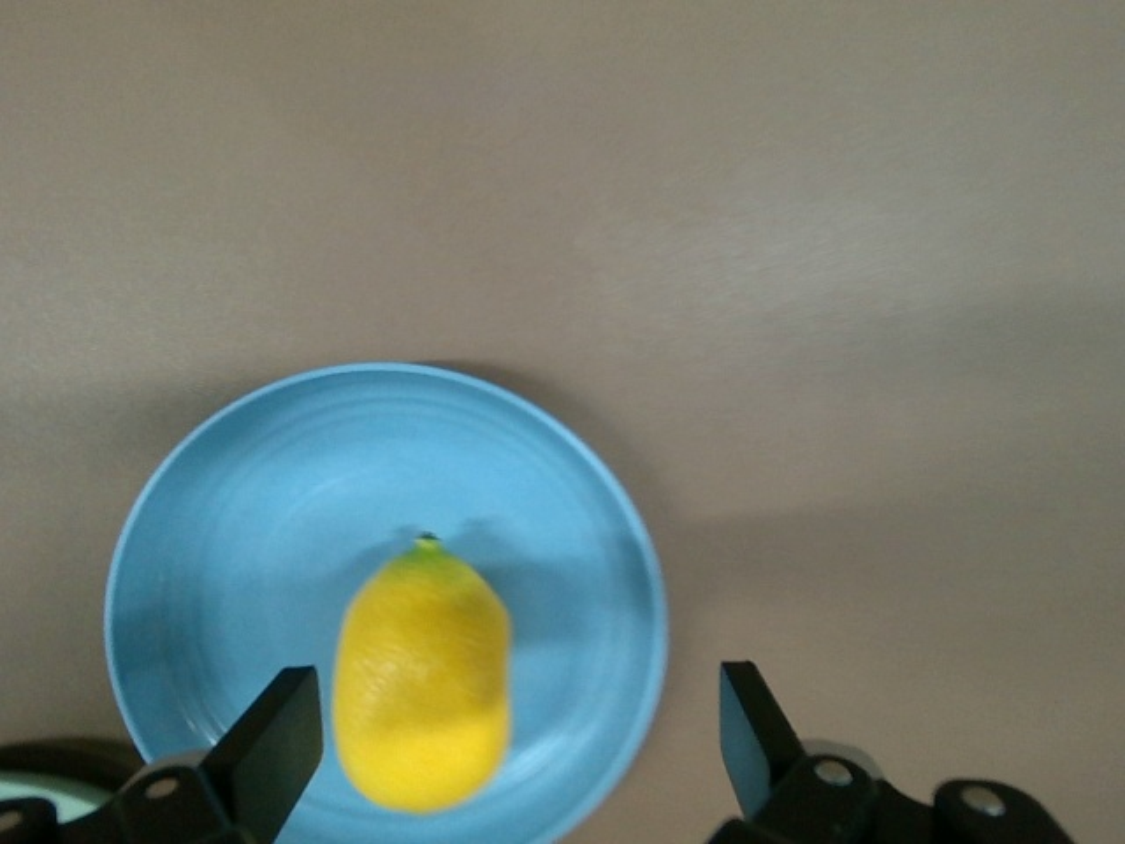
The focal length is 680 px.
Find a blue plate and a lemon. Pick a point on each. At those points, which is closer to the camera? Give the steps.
Blue plate: at (229, 528), depth ≈ 24.8 cm
Lemon: at (422, 677), depth ≈ 20.8 cm
Depths: 20.8 < 24.8
Answer: lemon
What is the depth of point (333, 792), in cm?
25.8
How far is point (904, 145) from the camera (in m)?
0.254
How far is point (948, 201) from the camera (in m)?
0.257
